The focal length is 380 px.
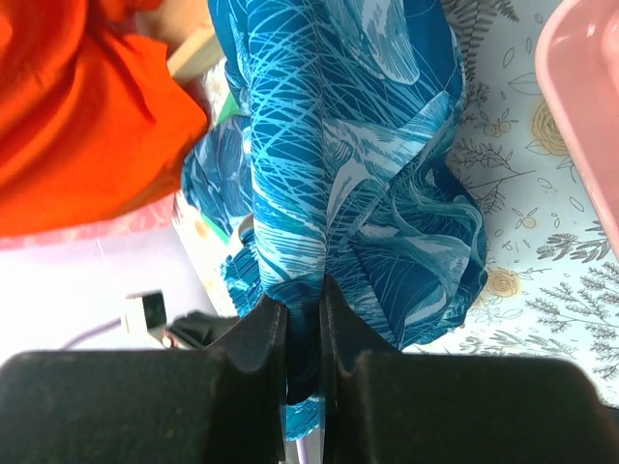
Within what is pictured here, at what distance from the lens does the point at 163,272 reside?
81.6cm

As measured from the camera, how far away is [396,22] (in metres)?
0.17

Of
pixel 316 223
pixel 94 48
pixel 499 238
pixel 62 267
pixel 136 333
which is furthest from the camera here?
pixel 62 267

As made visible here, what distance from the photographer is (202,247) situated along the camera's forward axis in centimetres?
75.1

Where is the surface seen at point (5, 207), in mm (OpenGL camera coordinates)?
(-378, 36, -467)

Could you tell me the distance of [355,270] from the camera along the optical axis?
0.17 meters

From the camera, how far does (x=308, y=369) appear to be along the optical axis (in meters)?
0.12

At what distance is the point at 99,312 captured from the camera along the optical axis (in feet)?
2.41

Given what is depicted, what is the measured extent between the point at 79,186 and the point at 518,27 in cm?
51.9

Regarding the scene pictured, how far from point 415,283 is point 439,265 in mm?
29

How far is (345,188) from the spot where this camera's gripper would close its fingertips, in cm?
4.4

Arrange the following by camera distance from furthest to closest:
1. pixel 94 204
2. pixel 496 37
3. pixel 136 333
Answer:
pixel 94 204, pixel 136 333, pixel 496 37

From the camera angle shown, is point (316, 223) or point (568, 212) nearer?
point (316, 223)

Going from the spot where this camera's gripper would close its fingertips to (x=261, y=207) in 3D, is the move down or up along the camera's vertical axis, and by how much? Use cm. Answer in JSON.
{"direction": "up", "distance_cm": 2.8}

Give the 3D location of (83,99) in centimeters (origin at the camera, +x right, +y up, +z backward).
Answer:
(-28.3, 17.2, -47.0)

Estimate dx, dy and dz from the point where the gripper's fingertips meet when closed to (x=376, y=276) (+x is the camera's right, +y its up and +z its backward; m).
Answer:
(0.032, 0.000, -0.026)

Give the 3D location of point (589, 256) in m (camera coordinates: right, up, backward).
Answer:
(0.201, -0.015, -0.270)

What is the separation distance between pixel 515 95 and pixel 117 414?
0.980 ft

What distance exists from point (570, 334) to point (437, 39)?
0.26 metres

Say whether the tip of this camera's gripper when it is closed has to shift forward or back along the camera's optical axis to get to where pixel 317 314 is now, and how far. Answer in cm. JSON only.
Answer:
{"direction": "back", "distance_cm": 3.2}

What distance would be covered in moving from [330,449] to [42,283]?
0.78 m

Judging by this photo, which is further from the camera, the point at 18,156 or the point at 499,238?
the point at 18,156

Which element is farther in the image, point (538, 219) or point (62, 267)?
point (62, 267)

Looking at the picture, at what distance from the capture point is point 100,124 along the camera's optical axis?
1.640 ft

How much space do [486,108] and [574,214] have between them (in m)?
0.10

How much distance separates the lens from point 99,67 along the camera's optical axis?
47.2 centimetres

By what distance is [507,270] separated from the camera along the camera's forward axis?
31.9cm
